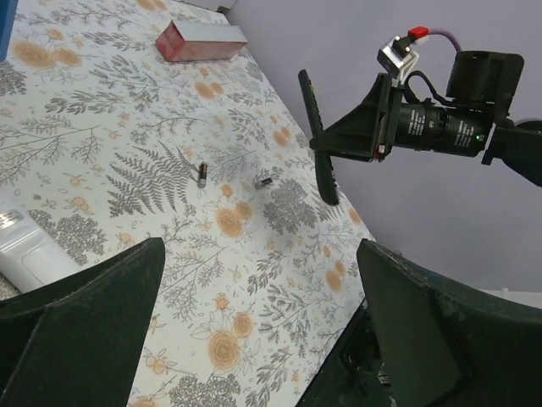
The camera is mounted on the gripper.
Whether the white remote is to the gripper's right. Answer yes or no. -> no
How much more forward travel do the fingers need to be level with the white remote in meters? -> 0.054
